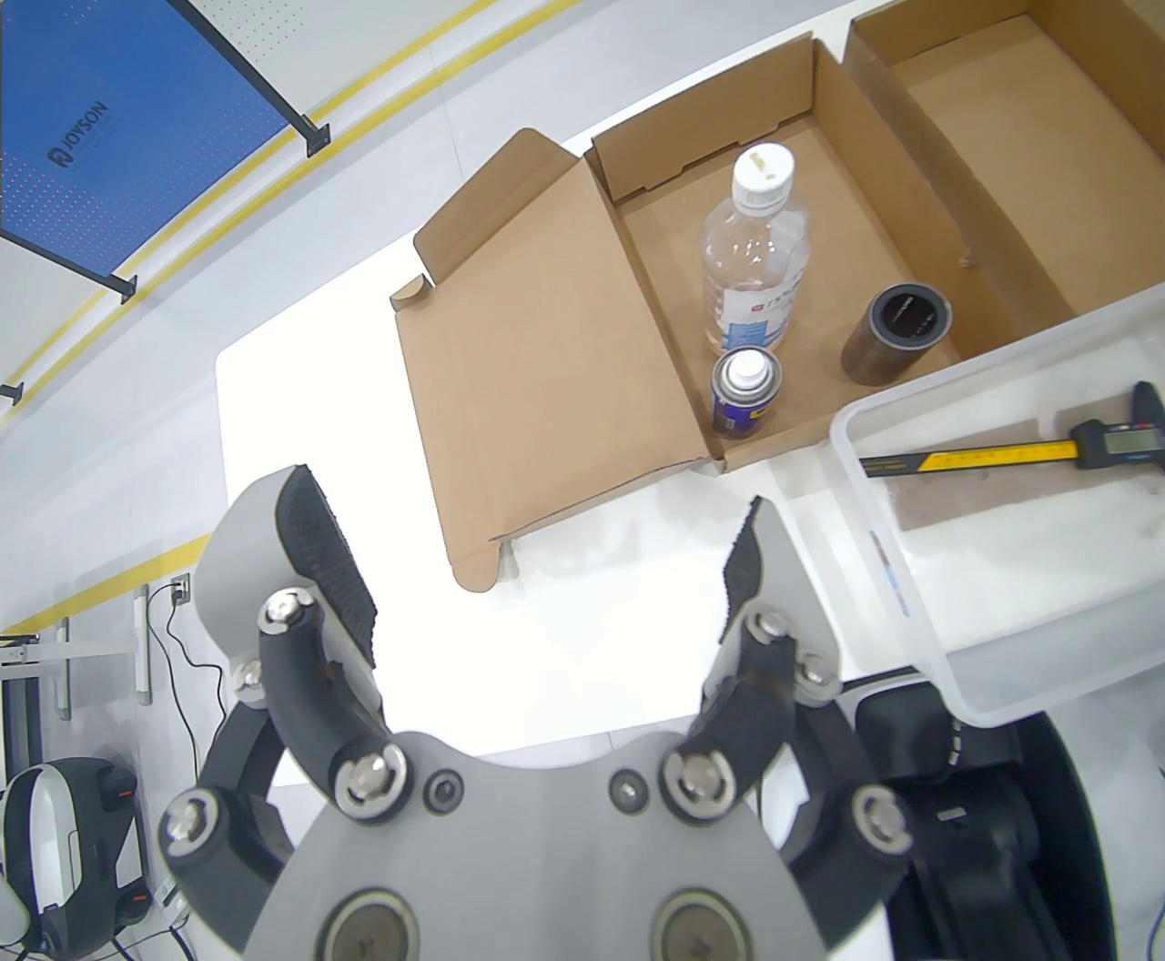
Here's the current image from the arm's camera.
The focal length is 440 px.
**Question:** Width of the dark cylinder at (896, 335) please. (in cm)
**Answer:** 5.0cm

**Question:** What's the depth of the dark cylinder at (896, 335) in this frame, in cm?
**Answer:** 30.6cm

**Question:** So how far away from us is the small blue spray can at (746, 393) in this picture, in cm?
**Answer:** 28.4cm

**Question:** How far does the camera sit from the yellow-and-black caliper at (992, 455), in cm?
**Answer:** 30.5cm

